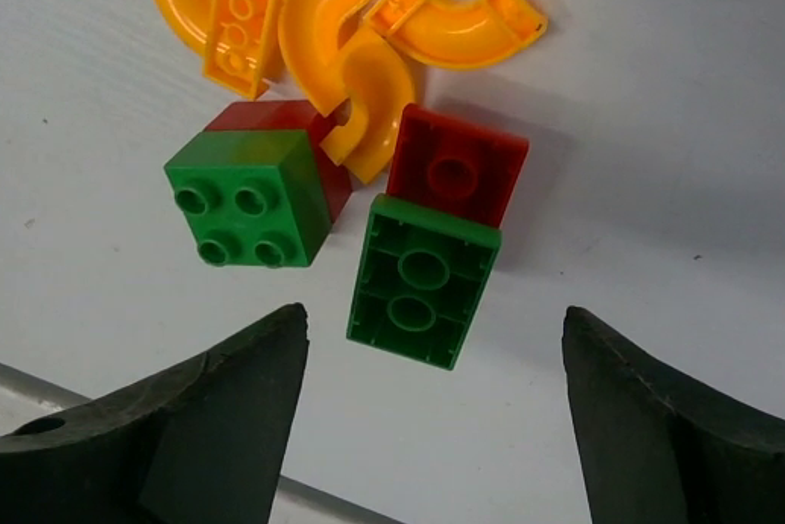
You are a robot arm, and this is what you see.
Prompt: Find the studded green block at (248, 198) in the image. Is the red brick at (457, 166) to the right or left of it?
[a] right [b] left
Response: a

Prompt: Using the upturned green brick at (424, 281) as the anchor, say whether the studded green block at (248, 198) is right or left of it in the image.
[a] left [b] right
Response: a

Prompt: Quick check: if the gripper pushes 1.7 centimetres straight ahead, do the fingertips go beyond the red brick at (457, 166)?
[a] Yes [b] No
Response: b

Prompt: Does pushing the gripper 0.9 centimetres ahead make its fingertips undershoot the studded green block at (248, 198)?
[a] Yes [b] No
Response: a

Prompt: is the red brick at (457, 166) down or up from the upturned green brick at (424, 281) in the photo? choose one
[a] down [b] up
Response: b

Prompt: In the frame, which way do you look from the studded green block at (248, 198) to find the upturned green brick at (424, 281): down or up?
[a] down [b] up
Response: a

